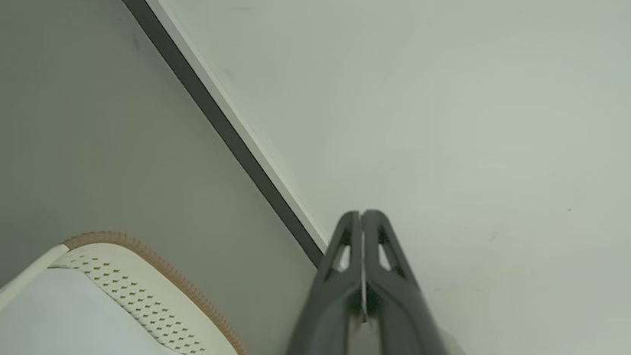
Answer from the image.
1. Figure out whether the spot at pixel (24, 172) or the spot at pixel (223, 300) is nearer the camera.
the spot at pixel (24, 172)
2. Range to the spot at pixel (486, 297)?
approx. 35.0 inches
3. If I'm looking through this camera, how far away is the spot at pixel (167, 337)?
approx. 19.5 inches
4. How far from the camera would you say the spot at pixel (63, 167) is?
approx. 21.0 inches
